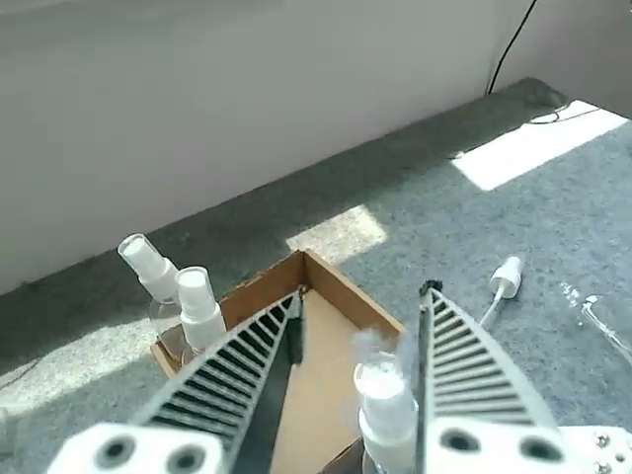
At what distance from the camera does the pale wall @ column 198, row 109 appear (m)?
Around 0.450 meters.
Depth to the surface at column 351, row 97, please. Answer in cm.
It's roughly 54.2 centimeters from the lens.
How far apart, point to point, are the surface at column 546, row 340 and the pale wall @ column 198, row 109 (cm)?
Straight line: 38.0 centimeters.
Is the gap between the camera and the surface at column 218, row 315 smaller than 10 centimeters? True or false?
False
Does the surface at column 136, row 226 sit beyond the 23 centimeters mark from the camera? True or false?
True
